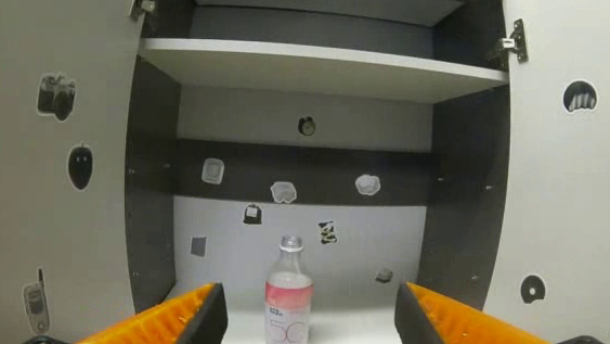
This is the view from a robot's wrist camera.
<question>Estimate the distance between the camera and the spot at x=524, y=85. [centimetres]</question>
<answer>approx. 34.1 cm</answer>
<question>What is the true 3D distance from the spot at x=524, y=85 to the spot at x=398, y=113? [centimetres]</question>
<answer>approx. 30.6 cm</answer>
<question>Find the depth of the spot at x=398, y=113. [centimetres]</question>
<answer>approx. 63.5 cm</answer>
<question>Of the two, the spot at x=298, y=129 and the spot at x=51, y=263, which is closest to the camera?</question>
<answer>the spot at x=51, y=263</answer>
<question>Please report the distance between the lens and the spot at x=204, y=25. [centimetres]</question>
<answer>approx. 58.9 cm</answer>
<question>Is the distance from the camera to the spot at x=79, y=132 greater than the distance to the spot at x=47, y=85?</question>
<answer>yep</answer>
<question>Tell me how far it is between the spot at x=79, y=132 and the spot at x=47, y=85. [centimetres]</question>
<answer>approx. 6.2 cm</answer>
